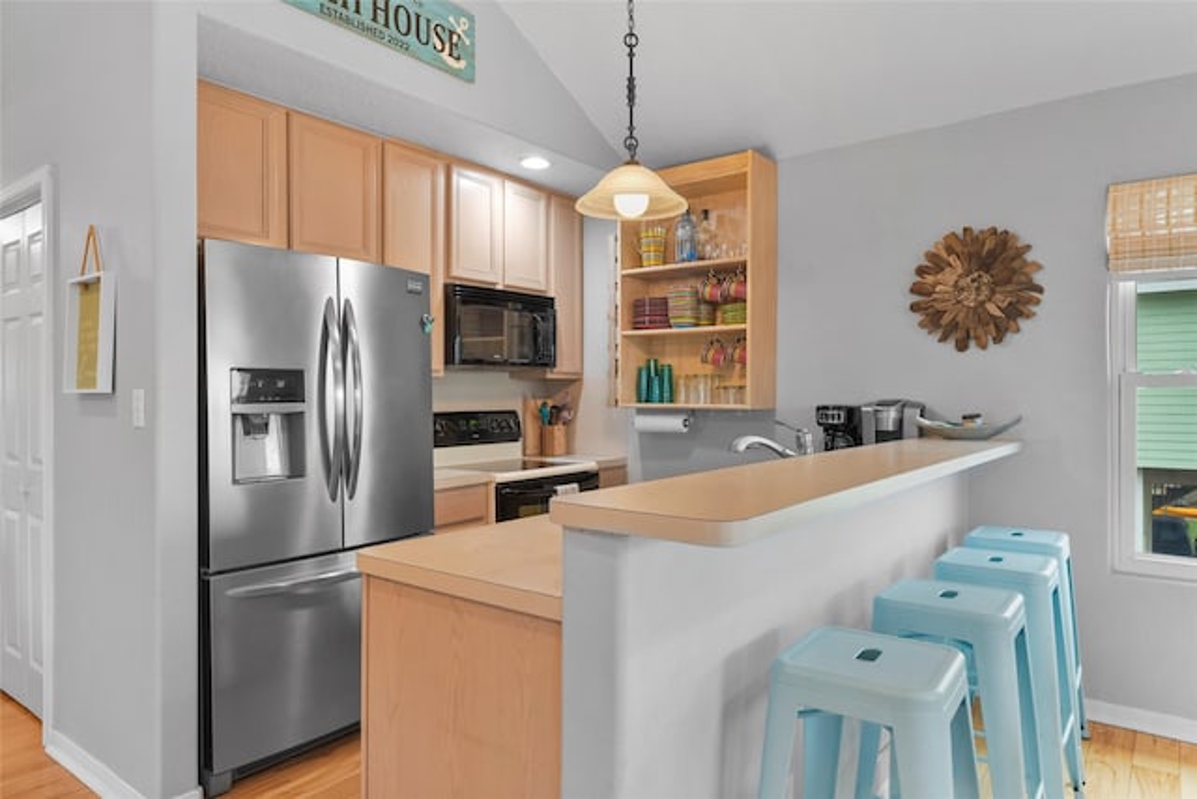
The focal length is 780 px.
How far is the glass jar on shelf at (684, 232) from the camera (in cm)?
376.8
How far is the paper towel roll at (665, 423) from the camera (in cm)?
387.9
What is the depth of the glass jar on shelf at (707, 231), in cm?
384.4
